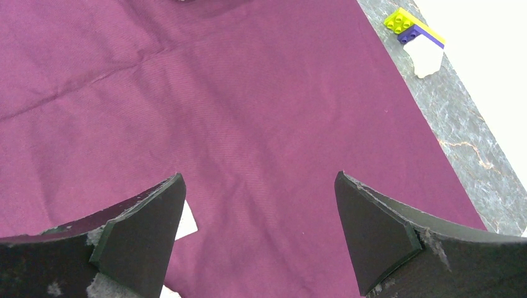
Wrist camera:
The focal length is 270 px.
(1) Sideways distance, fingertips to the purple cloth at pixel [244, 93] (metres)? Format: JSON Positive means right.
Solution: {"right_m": -0.020}
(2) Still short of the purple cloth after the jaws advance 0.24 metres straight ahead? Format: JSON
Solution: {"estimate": false}
